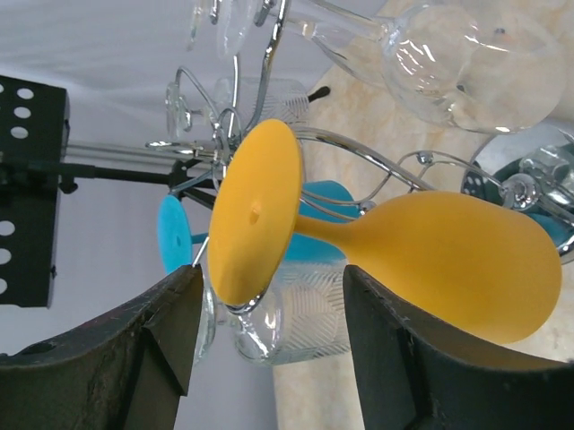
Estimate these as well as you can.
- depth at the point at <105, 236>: 85.5 cm.
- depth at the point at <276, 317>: 23.2 cm.
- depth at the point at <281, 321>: 23.2 cm.
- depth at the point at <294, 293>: 23.8 cm.
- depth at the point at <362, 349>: 11.4 cm.
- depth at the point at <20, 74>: 65.6 cm.
